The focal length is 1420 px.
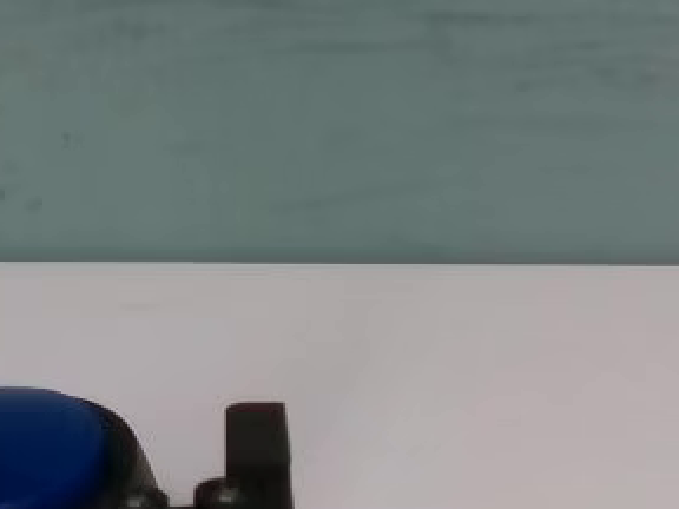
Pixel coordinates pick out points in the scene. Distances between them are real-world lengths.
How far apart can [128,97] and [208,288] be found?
7.6 cm

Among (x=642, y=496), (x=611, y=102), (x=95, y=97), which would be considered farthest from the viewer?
(x=95, y=97)

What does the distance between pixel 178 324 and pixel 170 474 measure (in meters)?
0.101

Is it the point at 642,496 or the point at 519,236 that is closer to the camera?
the point at 642,496

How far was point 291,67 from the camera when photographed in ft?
1.612

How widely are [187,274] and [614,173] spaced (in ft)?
0.497

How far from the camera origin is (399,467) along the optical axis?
0.371m

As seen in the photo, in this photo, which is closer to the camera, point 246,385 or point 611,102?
point 246,385

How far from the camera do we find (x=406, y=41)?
0.481 m

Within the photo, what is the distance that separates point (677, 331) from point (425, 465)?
10.9 cm

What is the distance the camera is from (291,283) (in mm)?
496

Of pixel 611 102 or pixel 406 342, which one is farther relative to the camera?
pixel 611 102

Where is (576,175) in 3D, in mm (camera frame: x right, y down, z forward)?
(79, -27, 487)

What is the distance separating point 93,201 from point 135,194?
0.057 ft

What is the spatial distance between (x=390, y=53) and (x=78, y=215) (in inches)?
5.29

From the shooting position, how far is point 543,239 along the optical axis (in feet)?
1.631

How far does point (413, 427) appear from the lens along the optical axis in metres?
0.390

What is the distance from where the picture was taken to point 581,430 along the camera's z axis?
38.5cm

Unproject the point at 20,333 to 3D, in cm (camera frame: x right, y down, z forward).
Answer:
(-10.7, 2.7, 47.2)

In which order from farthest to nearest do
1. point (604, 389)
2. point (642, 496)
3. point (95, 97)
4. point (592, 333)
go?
point (95, 97)
point (592, 333)
point (604, 389)
point (642, 496)

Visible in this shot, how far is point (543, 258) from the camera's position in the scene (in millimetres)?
500

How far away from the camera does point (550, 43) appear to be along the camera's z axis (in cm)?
47.2

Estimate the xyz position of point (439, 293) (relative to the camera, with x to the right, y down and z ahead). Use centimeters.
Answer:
(3.3, 1.3, 47.8)
